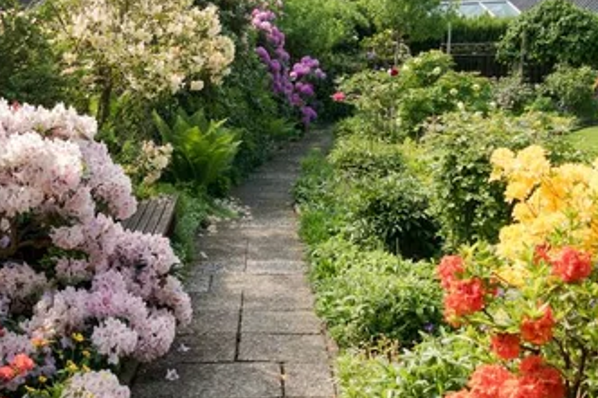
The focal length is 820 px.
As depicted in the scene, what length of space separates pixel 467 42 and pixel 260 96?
1258 centimetres

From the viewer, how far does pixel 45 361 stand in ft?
13.3

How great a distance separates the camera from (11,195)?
409 centimetres

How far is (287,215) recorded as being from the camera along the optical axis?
28.0ft

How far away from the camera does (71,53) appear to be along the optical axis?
816 cm

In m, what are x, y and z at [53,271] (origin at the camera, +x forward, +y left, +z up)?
(4.90, 1.48, -0.43)

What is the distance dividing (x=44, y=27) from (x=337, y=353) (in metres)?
3.86

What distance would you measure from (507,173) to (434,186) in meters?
2.71

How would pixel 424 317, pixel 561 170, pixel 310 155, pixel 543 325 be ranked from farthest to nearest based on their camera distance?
pixel 310 155
pixel 424 317
pixel 561 170
pixel 543 325

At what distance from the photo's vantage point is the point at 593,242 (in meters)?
3.11

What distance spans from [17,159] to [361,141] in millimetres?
6391

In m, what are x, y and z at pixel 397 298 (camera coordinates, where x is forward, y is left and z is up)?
(5.04, -0.60, -0.61)

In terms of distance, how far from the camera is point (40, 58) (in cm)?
615

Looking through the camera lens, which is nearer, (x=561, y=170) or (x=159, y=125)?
(x=561, y=170)

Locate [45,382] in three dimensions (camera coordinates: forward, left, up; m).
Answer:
(3.95, 1.23, -0.90)

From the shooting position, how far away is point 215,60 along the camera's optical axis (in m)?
9.45

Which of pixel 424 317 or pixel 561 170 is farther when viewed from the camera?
pixel 424 317

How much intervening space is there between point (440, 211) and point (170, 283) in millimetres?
2478

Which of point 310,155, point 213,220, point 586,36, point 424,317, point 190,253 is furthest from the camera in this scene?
point 586,36

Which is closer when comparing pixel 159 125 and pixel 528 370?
pixel 528 370

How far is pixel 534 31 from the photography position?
18.5 metres

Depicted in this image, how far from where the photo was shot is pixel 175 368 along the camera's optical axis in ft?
15.5

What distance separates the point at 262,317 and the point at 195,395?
1.24 meters
